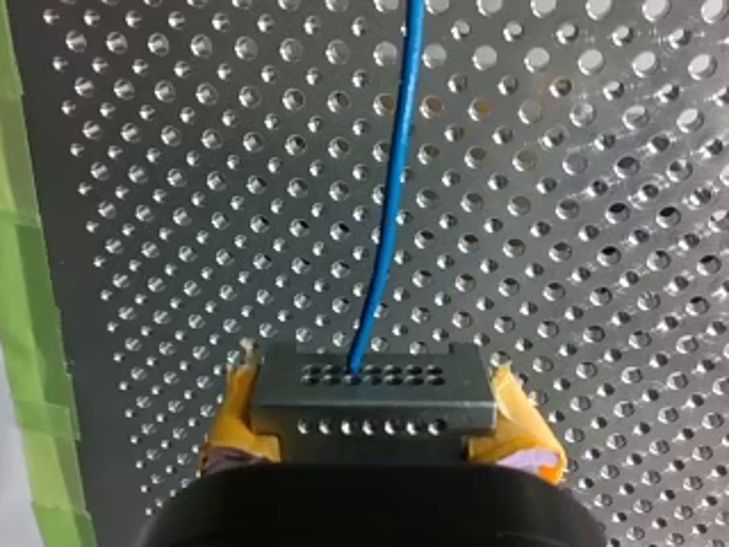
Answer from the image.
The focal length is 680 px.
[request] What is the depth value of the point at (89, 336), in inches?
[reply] 15.2in
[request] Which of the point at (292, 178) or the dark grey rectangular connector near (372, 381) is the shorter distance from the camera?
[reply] the dark grey rectangular connector near (372, 381)
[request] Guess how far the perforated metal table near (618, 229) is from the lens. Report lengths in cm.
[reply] 29.4cm
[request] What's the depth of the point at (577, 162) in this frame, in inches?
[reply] 11.3in
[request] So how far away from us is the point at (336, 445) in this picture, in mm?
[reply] 117mm
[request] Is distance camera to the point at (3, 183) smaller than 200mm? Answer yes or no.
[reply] no
